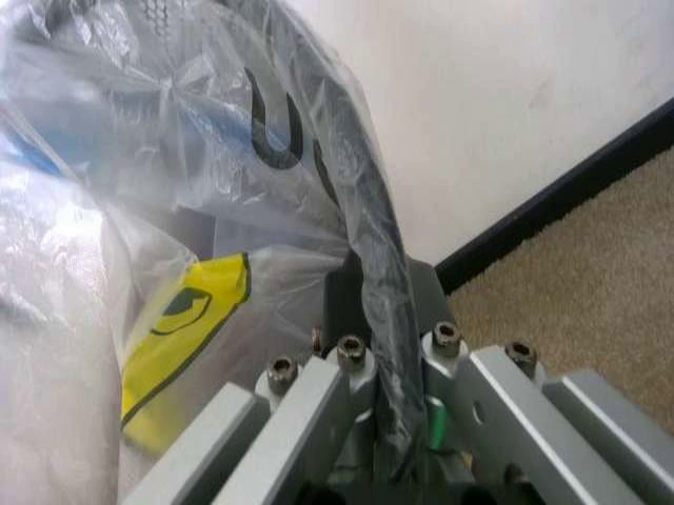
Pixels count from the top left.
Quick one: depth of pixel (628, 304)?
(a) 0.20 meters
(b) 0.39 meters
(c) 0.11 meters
(b)
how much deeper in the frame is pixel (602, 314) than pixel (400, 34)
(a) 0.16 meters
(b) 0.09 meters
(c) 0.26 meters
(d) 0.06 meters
(d)
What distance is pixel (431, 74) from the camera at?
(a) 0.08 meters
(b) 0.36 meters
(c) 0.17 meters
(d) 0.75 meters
(b)
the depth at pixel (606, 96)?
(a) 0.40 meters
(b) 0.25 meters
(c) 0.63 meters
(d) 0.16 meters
(a)
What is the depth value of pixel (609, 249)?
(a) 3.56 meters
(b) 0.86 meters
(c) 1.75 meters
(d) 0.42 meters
(d)
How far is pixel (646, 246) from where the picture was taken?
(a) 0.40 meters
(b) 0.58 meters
(a)
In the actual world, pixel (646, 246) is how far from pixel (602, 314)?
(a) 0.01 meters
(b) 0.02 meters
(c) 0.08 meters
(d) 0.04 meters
(c)
